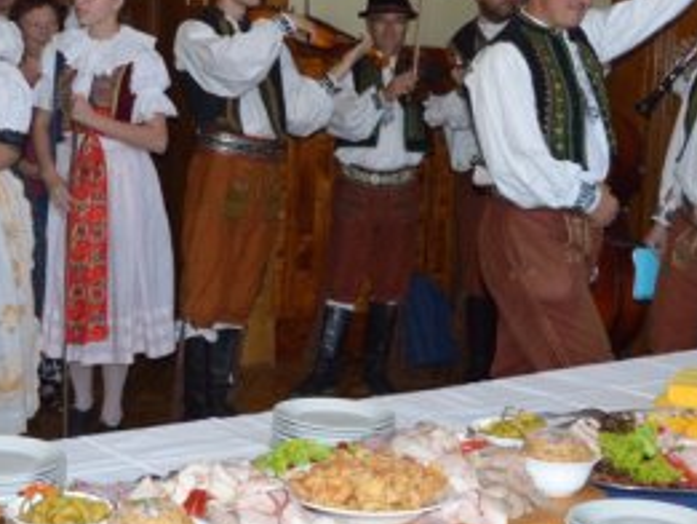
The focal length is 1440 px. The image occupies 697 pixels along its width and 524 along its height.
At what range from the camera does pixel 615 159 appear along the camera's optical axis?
5.69 metres

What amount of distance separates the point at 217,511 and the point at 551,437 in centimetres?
54

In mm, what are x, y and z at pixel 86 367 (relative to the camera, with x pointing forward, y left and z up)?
(5157, 931, -372)

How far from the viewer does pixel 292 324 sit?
6344mm

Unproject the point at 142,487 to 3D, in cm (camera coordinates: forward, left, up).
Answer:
(178, 25, -27)

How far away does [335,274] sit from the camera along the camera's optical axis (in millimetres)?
5951

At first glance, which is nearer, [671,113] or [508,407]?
[508,407]

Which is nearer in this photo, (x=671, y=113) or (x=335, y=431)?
(x=335, y=431)

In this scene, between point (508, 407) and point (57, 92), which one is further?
point (57, 92)

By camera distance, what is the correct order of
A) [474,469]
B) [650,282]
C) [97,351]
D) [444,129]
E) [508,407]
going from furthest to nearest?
1. [444,129]
2. [97,351]
3. [650,282]
4. [508,407]
5. [474,469]

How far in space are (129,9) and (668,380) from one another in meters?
4.87

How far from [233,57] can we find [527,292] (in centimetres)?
168

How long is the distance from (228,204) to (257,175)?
0.15 meters

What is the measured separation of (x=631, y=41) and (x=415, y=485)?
255 cm

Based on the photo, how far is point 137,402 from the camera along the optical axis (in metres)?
5.60

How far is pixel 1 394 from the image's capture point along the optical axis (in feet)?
15.5

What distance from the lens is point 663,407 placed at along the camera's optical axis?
2.31 metres

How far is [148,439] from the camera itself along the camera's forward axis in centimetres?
218

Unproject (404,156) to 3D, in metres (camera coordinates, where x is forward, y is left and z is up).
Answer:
(5.90, -0.23, 0.43)

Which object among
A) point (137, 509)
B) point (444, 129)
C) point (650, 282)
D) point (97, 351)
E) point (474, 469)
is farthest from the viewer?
point (444, 129)

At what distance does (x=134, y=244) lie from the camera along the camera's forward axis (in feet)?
16.5

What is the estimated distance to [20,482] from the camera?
1.83 m

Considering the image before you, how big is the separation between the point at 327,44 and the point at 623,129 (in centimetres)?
129
